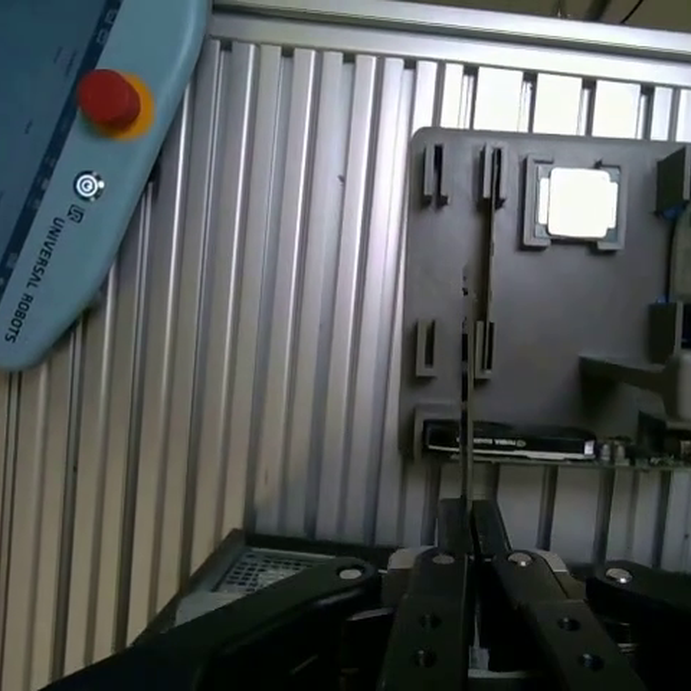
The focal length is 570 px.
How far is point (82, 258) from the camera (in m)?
0.325
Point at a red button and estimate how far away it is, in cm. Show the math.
Pixel: (110, 101)
Edges: (89, 119), (127, 80)
Apparent span = √((127 - 89)² + (119 - 80)²) = 54 px
Physical span ≈ 3.0 cm
Distance = focal length × physical span / apparent span = 570 × 3.0 / 54 = 31.7 cm
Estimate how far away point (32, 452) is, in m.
0.365
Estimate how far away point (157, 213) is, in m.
0.365
